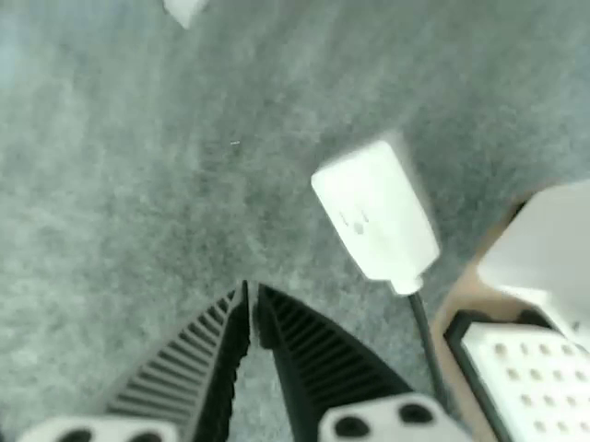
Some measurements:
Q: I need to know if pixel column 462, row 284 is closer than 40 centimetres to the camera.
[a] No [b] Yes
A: b
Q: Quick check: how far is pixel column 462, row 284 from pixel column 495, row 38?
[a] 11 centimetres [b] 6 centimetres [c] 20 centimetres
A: a
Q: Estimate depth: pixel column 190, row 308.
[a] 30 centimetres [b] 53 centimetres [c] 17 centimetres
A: c
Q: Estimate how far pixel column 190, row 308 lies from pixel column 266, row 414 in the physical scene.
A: 5 centimetres
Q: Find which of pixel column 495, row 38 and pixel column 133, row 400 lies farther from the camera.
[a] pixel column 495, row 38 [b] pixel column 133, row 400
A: a
